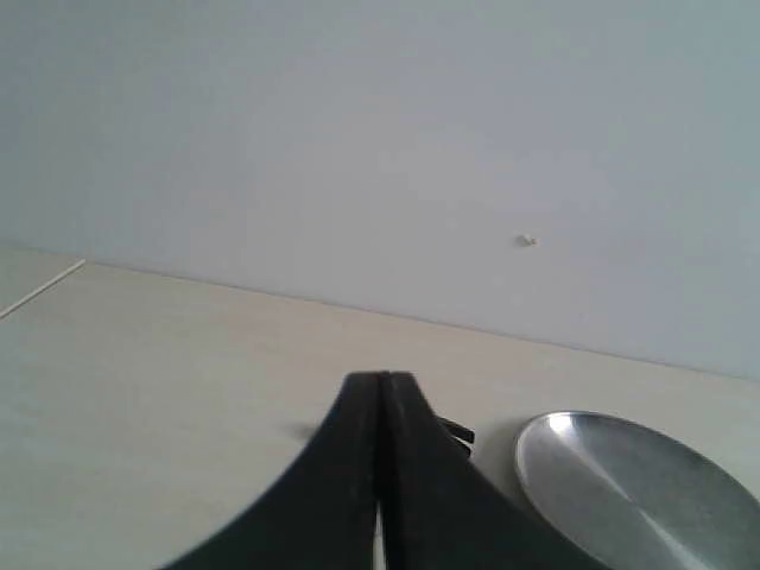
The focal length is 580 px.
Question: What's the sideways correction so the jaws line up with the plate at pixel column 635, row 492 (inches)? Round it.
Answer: right: 8 in

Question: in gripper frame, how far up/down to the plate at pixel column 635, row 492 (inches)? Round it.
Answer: down: 11 in

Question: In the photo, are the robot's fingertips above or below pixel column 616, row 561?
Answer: above

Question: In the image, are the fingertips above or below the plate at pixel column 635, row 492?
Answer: above

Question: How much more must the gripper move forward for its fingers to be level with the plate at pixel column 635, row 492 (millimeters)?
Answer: 281 mm

